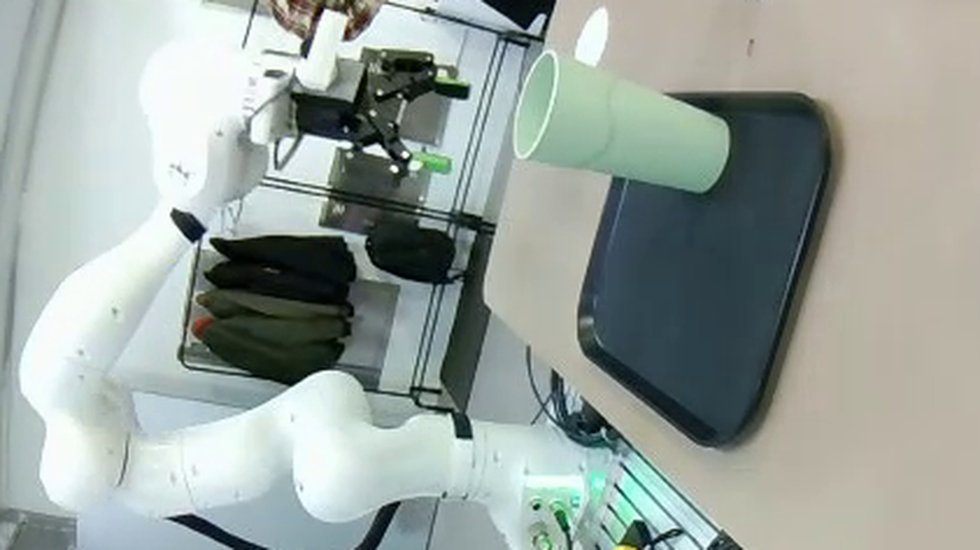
Input: Can you estimate how long the cup at pixel (583, 117) is?
Output: 0.173 metres
Input: Along the viewing direction, how far away is the cup at pixel (583, 117)?
Output: 0.588 metres
Input: Give your best guess for how wide the cup at pixel (583, 117) is.
Output: 0.070 metres
